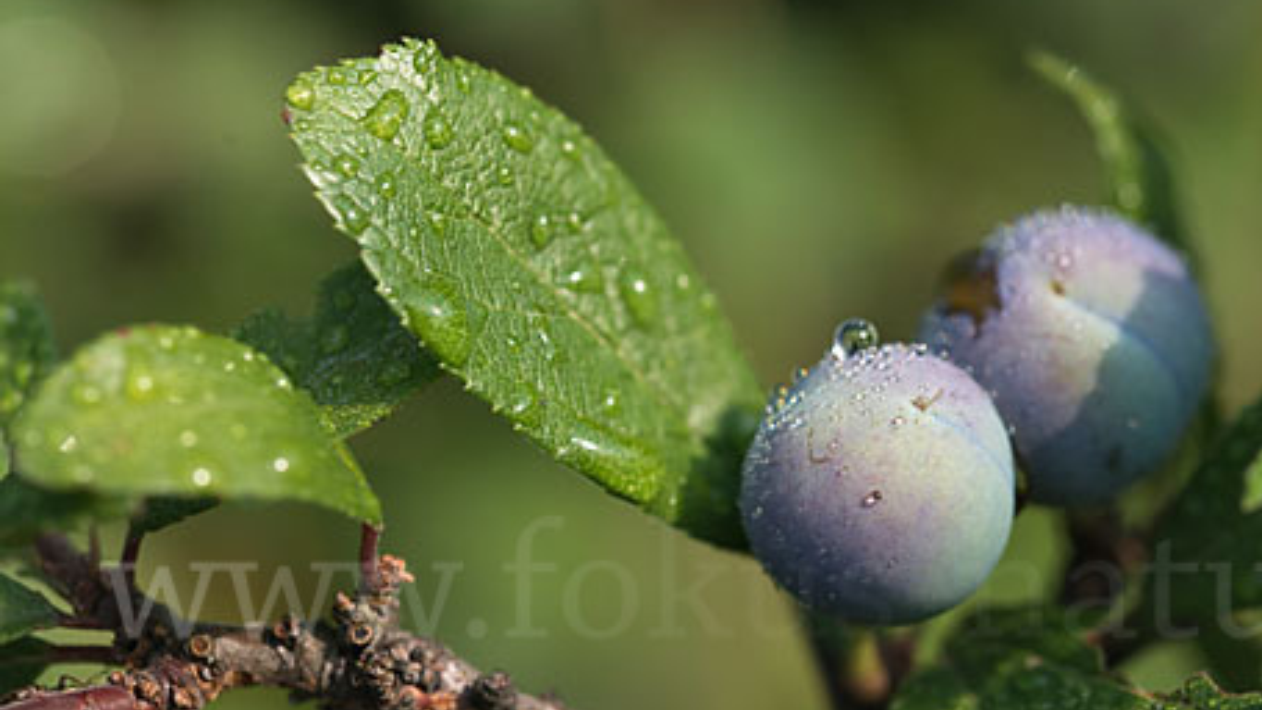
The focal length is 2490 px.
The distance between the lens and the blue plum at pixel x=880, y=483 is 4 inches.
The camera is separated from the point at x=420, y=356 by 4 inches.
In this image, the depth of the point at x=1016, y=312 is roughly 5 inches.
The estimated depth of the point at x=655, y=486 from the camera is 4 inches.
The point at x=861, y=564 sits 4 inches from the camera.
